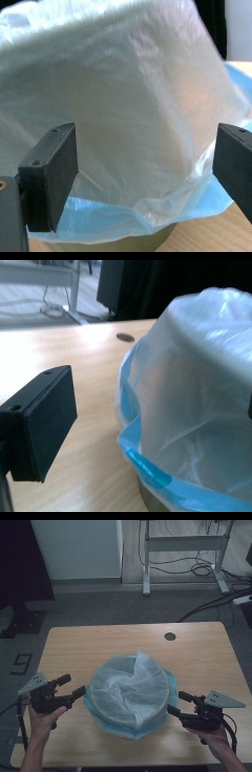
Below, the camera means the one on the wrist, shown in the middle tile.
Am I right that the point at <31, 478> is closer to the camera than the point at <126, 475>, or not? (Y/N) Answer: Y
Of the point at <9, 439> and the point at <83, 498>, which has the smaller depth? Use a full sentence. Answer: Between the point at <9, 439> and the point at <83, 498>, the one that comes first in depth is the point at <9, 439>.
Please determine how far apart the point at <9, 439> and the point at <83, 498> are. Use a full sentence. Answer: The segment joining the point at <9, 439> and the point at <83, 498> has a length of 19.5 cm.
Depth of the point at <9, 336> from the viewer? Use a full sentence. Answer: The point at <9, 336> sits 46.5 cm from the camera.
